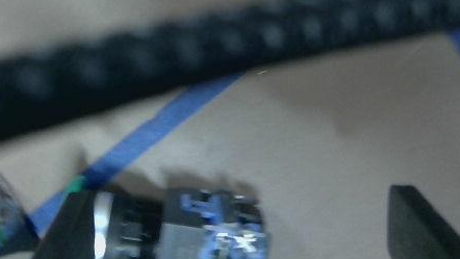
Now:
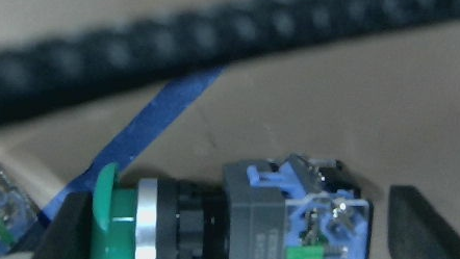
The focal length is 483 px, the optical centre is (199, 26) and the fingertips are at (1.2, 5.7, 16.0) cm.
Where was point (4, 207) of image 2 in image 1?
out of view
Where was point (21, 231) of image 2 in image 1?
[10, 231]
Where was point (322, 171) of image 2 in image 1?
[240, 205]
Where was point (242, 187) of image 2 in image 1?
[175, 209]
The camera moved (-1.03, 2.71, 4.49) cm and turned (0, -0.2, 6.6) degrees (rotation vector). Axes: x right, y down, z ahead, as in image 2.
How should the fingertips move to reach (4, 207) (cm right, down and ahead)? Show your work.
Same point in image 1: out of view, so can't triangulate
Estimated depth ≈ 14.6 cm
Right of the camera = (x − centre x) × depth / focal length = (4 − 199) × 14.6 / 483 = -5.9 cm
Down from the camera = (y − centre y) × depth / focal length = (207 − 26) × 14.6 / 483 = 5.5 cm
From the fingertips = (right, down, depth) − fingertips = (-5.9, 5.5, 14.6) − (1.2, 5.7, 16.0) = (-7.1, -0.2, -1.4) cm
Between the fingers? no
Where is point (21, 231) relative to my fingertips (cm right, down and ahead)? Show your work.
Same point in image 1: (10, 231)
Lens distortion: small
With the camera's turn undone = (10, 231) rotated by (0, 0.2, -6.6) degrees = (37, 251)
Disparity in y = 251 − 231 = 20 px
Pixels from centre = 251 − 26 = 225 px
Depth = (focal length × move down − pixels from centre × move ahead) / disparity = (483 × 2.71 − 225 × 4.49) / 20 = (1308.93 − 1010.25) / 20 = 298.68 / 20 = 14.9 cm
Right of the camera = (x − centre x) × depth / focal length = (21 − 199) × 14.9 / 483 = -5.5 cm
Down from the camera = (y − centre y) × depth / focal length = (231 − 26) × 14.9 / 483 = 6.3 cm
From the fingertips = (right, down, depth) − fingertips = (-5.5, 6.3, 14.9) − (1.2, 5.7, 16.0) = (-6.7, 0.6, -1.1) cm
Between the fingers? no
